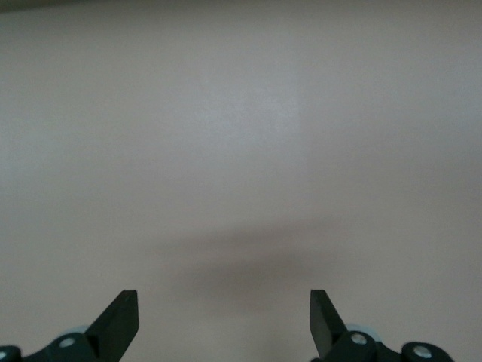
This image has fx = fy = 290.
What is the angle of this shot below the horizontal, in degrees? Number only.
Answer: 86
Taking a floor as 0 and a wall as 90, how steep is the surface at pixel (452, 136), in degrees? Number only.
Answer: 0
